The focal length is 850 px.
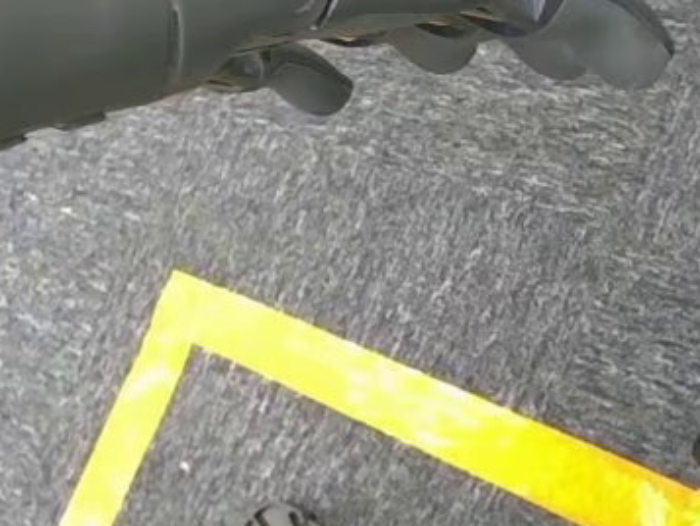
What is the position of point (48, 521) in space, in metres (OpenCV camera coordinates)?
(-0.299, 0.259, 0.876)

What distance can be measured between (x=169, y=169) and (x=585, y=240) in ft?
1.494

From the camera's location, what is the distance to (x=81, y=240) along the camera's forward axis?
0.954 m

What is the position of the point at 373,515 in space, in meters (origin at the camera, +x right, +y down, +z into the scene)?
(0.021, 0.212, 0.705)

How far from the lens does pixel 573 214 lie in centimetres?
69.0

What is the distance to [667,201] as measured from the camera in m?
0.655

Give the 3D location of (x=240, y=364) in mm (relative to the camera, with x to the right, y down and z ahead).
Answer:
(-100, 96, 811)

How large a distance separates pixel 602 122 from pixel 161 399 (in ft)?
1.610

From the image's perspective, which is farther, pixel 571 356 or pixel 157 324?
pixel 157 324

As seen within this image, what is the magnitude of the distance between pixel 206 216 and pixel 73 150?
0.218 metres

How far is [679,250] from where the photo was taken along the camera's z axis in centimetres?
64.1

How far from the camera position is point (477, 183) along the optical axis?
739 mm

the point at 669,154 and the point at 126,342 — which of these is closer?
the point at 669,154

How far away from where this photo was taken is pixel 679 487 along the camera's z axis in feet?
1.958

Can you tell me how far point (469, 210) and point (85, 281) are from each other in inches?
17.18

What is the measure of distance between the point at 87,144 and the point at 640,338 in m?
0.652

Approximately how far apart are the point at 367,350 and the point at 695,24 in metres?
0.393

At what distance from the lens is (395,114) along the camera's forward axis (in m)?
0.800

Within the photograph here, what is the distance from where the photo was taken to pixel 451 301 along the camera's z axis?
0.723 m

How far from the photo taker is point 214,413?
811 millimetres
